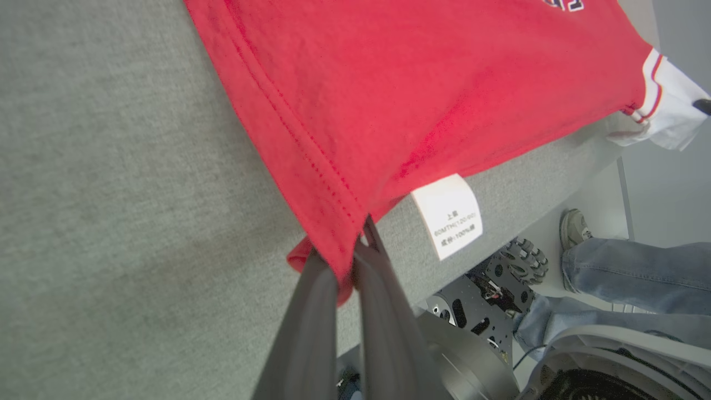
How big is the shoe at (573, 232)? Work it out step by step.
Real span ≈ 16.2 cm
Opposite edges: (564, 212), (578, 244)
Apparent span = √((578 − 564)² + (244 − 212)²) = 35 px
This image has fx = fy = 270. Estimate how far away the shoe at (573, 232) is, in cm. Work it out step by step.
Depth = focal length × real span / apparent span = 270 × 16.2 / 35 = 125.0 cm
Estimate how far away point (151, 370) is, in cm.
12.4
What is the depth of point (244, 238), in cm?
13.7
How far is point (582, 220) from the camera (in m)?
1.231
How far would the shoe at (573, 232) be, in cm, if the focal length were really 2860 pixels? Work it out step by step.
Depth = focal length × real span / apparent span = 2860 × 16.2 / 35 = 1323.8 cm
